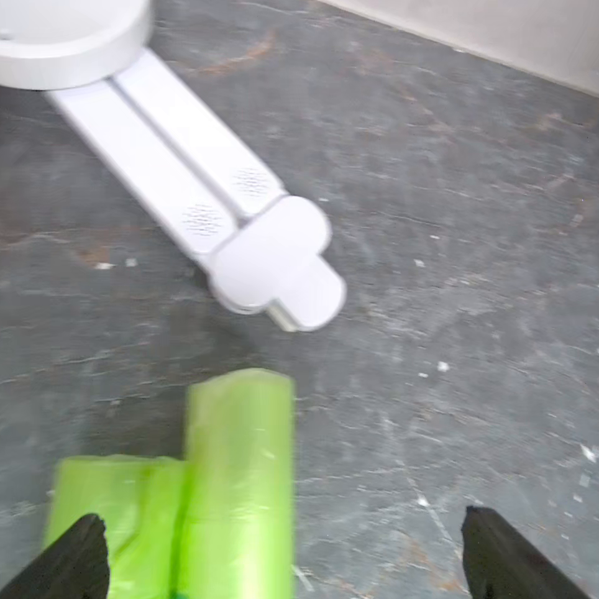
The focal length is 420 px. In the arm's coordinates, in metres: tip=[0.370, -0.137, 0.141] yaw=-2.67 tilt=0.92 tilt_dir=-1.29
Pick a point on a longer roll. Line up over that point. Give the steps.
Longer roll: at (242, 498)
Going straight down, the gripper lands at: (235, 526)
Offset right in the image ≈ 0.002 m
Offset up in the image ≈ 0.010 m
Image right, in the arm's axes = (cos(yaw), sin(yaw)) = (cos(-2.67), sin(-2.67)) = (-0.891, -0.454)
Image up, in the arm's axes = (-sin(yaw), cos(yaw)) = (0.454, -0.891)
Move = offset right × image right + offset up × image up = 0.002 × (-0.891, -0.454) + 0.010 × (0.454, -0.891) = (0.003, -0.010) m
Goal = tip + move = (0.370, -0.137) + (0.003, -0.010) = (0.373, -0.147) m
Length of the move = √(0.003² + (-0.010)²) = 0.010 m
Lined up to begin with (within 0.02 m)? 0.010 < 0.02, so yes
